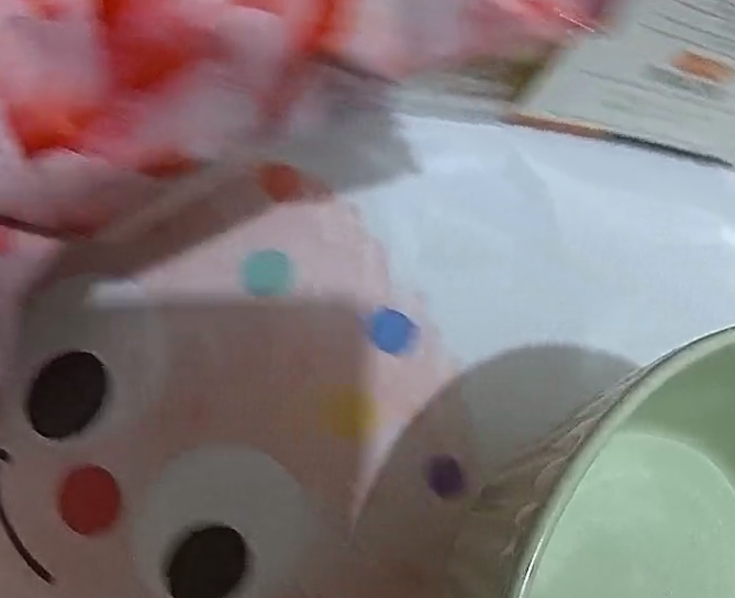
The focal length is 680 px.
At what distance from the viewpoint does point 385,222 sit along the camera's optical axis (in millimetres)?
171

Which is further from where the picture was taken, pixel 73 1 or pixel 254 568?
pixel 254 568

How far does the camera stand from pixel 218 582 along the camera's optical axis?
142 millimetres

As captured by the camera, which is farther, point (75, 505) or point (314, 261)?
point (314, 261)

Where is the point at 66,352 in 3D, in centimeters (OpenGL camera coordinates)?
(-6.8, -0.8, -14.3)

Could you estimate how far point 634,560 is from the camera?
0.139 m

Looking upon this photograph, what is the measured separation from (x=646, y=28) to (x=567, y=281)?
73 mm

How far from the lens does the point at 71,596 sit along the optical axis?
0.132 metres

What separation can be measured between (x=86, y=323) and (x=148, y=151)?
0.072 metres

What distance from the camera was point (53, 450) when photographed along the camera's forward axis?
138 mm

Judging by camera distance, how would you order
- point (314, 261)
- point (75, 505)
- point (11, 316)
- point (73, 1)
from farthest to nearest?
point (314, 261) → point (75, 505) → point (11, 316) → point (73, 1)

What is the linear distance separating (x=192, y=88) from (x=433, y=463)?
0.111 m

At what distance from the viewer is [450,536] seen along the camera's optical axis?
6.25 inches

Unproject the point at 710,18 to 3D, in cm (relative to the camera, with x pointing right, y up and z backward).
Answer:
(7.9, 7.5, -14.4)

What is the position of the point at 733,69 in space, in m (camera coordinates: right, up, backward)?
(0.096, 0.070, -0.164)

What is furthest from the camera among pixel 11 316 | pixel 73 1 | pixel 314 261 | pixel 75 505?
pixel 314 261

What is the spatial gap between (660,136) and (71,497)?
0.615 feet

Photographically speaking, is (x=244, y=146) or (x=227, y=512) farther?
(x=227, y=512)

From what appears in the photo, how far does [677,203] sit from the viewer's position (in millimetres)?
200

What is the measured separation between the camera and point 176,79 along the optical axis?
82mm

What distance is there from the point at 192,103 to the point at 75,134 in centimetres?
1.6

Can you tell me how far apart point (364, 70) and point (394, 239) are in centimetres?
8.1

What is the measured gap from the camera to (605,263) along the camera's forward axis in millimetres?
188
